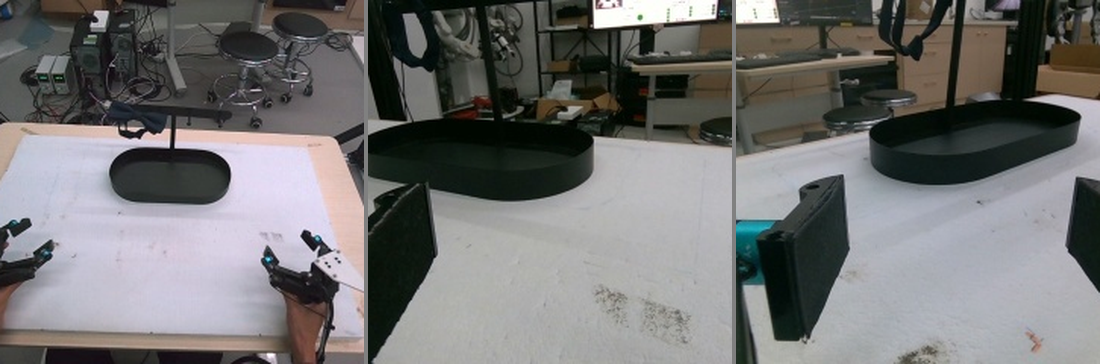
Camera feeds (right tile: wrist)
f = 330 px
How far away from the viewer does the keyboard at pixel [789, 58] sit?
~151.3 cm
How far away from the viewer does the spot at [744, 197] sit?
~29.3 cm
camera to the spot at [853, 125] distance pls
~138.2 cm
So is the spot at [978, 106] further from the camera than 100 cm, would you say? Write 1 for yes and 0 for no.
0
